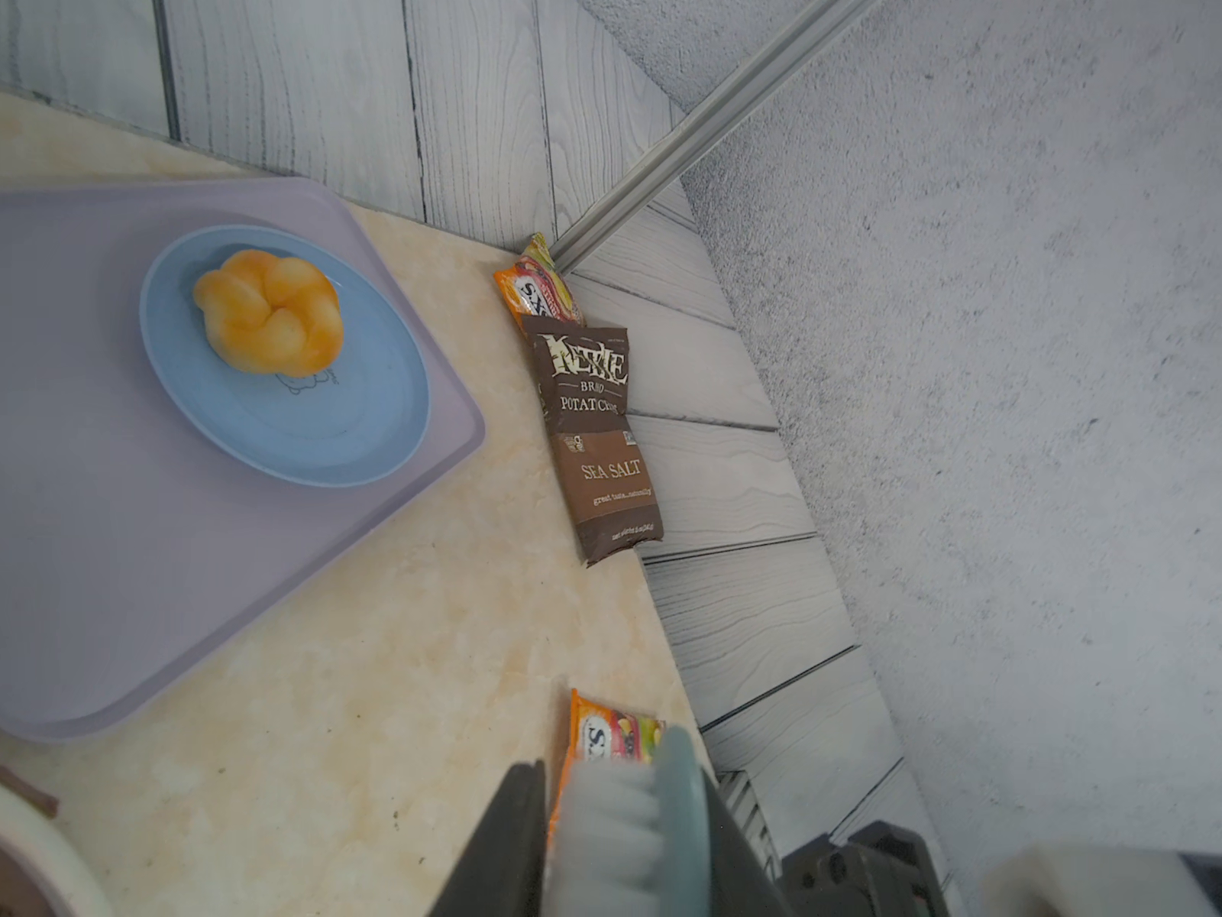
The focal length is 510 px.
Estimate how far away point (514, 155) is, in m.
0.571
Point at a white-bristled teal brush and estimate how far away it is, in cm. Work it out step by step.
Location: (632, 845)
Opposite edges: (559, 822), (707, 822)
Span in the image = 707 − 559 = 148 px
True span ≈ 2.1 cm
Depth = focal length × true span ÷ span in the image = 510 × 2.1 ÷ 148 = 7.2 cm
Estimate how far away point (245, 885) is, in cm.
28.5
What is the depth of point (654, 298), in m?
0.693
